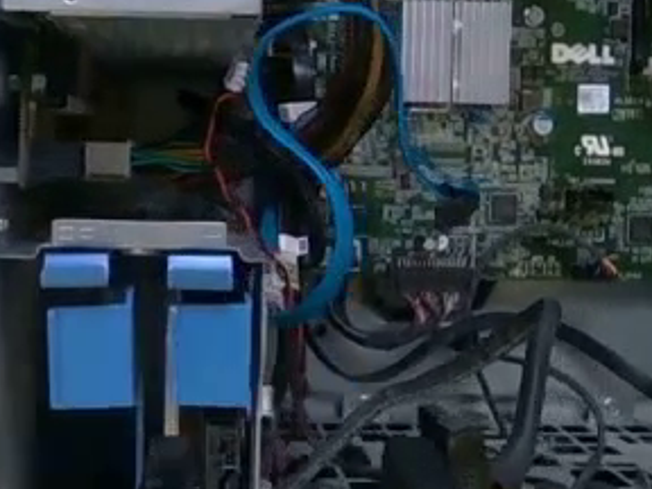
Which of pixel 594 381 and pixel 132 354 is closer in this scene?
pixel 132 354

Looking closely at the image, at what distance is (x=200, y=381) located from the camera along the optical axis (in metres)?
0.23

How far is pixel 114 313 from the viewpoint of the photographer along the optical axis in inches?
8.79

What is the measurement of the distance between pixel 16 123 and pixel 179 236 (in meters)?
0.06

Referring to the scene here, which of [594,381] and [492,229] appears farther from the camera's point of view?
[594,381]

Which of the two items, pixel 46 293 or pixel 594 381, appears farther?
pixel 594 381

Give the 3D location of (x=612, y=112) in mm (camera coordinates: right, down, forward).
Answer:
(115, -54, 376)

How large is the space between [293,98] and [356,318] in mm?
99

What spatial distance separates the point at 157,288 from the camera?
0.771 ft

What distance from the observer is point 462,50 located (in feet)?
1.17

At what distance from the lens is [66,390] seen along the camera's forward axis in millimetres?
223

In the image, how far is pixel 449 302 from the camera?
371 millimetres

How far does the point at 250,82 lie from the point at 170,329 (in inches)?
3.37

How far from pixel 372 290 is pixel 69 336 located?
17.3 cm

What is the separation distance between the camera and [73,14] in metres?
0.21

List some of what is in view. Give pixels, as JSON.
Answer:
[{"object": "blue wire", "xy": [313, 152]}]

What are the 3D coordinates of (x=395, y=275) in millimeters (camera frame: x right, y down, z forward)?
(27, 12, 366)

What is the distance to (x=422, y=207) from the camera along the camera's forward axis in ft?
1.21
